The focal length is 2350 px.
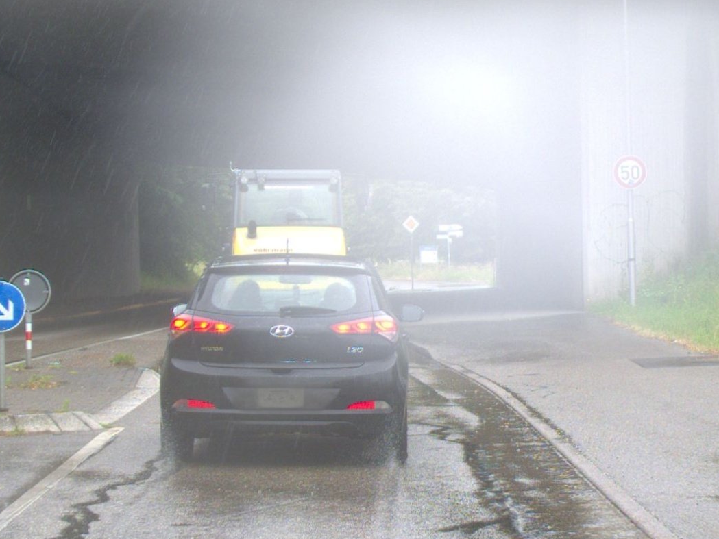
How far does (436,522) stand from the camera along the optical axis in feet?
42.2

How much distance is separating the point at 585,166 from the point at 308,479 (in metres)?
38.5

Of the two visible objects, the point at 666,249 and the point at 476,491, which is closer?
the point at 476,491

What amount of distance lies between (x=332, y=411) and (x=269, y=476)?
62 cm

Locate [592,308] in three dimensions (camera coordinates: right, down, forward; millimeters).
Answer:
(4706, 788, 47543)

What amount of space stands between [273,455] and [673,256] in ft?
110

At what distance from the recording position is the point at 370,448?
15438 mm

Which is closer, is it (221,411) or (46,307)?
(221,411)

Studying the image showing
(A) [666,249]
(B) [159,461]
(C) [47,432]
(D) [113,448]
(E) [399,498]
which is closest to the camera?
(E) [399,498]

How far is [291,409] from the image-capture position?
51.2 ft

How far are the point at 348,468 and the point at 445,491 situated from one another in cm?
145

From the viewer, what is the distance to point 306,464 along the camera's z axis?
51.1 ft

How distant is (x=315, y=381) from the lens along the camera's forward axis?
1551 cm

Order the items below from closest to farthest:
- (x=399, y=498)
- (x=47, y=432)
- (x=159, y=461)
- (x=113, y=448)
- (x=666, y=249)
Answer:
1. (x=399, y=498)
2. (x=159, y=461)
3. (x=113, y=448)
4. (x=47, y=432)
5. (x=666, y=249)

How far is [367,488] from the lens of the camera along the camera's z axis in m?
15.4

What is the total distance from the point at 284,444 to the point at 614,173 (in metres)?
32.6

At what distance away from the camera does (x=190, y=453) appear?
15.6m

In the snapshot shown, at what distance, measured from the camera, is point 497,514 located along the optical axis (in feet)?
43.5

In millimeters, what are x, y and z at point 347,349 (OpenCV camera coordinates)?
(-80, 531, 15636)

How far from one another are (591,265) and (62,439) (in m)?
34.1

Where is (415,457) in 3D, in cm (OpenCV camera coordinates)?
(37, 124, 1561)

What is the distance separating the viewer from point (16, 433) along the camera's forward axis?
18.9 metres
